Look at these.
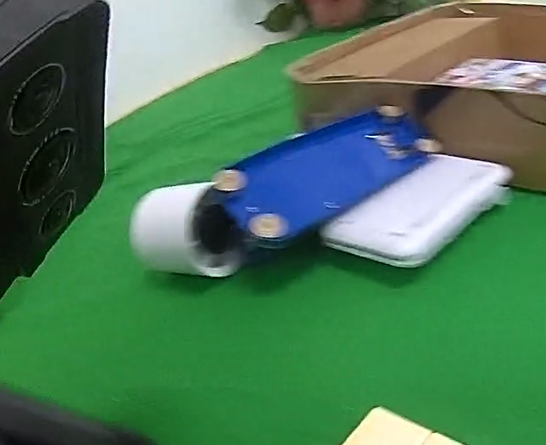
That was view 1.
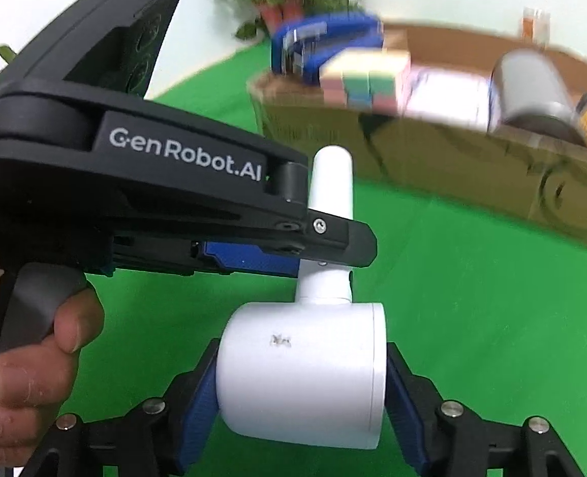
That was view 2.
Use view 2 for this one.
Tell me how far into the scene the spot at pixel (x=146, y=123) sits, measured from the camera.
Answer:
The distance between the lens and the spot at pixel (x=146, y=123) is 2.3 in.
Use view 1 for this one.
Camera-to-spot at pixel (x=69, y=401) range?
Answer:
The spot at pixel (x=69, y=401) is at a depth of 10.4 in.
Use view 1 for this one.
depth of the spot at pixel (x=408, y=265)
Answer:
Measured from the camera, the spot at pixel (x=408, y=265) is 9.9 in away.
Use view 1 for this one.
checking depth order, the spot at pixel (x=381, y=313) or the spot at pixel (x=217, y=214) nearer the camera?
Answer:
Out of the spot at pixel (x=381, y=313) and the spot at pixel (x=217, y=214), closest to the camera is the spot at pixel (x=381, y=313).
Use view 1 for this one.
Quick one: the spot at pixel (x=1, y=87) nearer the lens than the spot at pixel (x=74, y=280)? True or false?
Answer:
true
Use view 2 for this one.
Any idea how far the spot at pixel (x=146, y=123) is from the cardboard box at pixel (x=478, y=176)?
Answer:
The segment joining the spot at pixel (x=146, y=123) and the cardboard box at pixel (x=478, y=176) has a length of 8.1 in.
